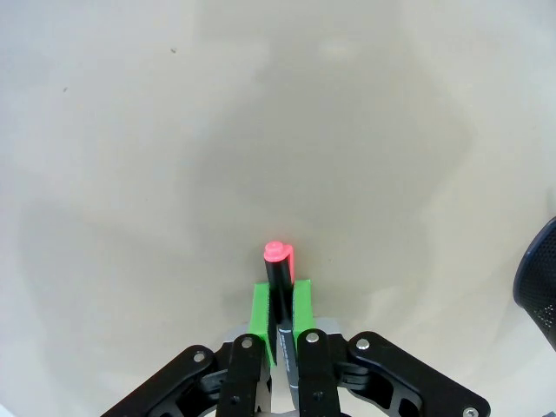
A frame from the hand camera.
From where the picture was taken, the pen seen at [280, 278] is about 0.14 m away.
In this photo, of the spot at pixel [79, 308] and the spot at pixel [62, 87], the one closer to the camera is the spot at pixel [62, 87].
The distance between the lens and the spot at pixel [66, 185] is 0.13 m.
